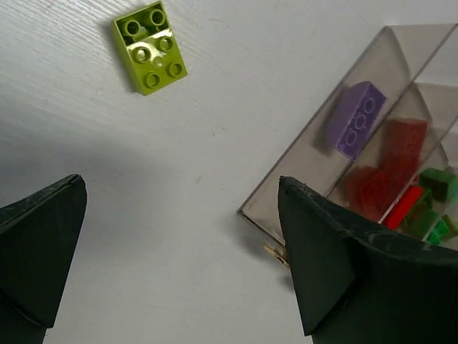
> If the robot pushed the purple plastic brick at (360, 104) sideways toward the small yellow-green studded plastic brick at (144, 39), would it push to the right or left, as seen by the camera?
left
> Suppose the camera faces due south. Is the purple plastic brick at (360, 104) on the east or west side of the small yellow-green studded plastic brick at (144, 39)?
west
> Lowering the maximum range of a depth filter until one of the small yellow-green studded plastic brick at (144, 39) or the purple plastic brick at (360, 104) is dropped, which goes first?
the purple plastic brick
